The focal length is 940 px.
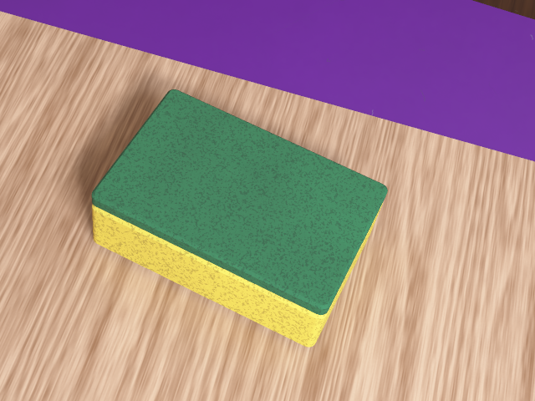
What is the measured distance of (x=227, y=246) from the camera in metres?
0.319

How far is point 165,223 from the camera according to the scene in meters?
0.321

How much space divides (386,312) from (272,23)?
15.2cm

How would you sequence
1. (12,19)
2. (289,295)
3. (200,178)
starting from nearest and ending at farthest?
(289,295), (200,178), (12,19)

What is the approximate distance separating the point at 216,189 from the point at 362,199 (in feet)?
0.172

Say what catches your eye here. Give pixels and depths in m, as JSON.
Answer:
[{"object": "sponge", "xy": [236, 215], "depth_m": 0.327}]

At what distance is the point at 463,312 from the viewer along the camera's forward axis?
35.4cm

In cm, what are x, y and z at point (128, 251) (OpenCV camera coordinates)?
(-5.1, 1.9, 34.1)

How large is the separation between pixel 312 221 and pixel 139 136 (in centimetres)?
7.0

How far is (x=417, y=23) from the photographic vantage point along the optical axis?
442 mm

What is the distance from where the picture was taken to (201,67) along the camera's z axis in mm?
409

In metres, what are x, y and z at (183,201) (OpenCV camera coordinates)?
(-0.029, 0.000, 0.327)

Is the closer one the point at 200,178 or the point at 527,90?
the point at 200,178

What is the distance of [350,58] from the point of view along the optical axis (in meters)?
0.424

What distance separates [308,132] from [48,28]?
0.122m

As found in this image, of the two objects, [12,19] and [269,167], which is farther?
[12,19]

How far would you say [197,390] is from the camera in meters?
0.322

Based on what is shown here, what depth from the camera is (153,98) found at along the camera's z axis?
39.3 centimetres
